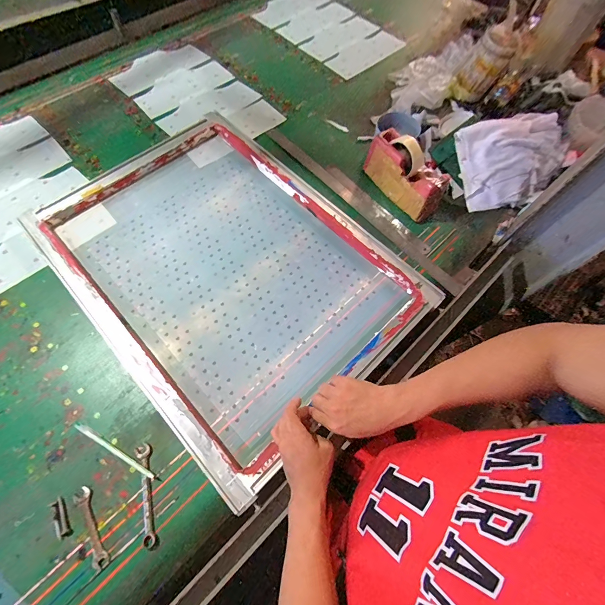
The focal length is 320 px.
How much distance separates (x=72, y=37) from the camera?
0.92 metres

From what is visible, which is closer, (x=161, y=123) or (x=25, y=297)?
(x=25, y=297)

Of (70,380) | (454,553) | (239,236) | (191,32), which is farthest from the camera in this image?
(191,32)

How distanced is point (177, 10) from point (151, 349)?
1.10 m

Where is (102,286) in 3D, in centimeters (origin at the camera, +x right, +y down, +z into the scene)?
(-40.6, -3.2, 64.2)

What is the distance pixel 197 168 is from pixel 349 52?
62.2 centimetres

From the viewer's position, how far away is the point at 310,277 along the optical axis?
0.67 metres

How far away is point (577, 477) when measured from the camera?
0.24 m

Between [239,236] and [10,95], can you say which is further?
[10,95]

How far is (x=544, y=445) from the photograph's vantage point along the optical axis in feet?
0.92

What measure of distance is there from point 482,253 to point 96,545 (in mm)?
887

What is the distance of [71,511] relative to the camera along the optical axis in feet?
1.58

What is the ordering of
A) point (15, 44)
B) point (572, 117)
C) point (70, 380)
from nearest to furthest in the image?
point (70, 380), point (572, 117), point (15, 44)

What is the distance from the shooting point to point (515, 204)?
0.75 metres

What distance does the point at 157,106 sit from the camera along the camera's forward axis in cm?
86.0

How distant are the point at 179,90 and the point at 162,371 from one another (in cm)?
78.1

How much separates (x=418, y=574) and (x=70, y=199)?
0.88m

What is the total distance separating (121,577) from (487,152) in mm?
1025

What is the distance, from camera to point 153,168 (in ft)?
2.49

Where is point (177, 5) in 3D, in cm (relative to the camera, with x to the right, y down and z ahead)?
(-39.7, -94.5, 100.5)

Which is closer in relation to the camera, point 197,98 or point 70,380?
point 70,380

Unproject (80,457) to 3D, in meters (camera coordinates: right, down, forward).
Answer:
(-0.360, 0.252, 0.513)

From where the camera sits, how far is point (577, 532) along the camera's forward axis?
0.689ft
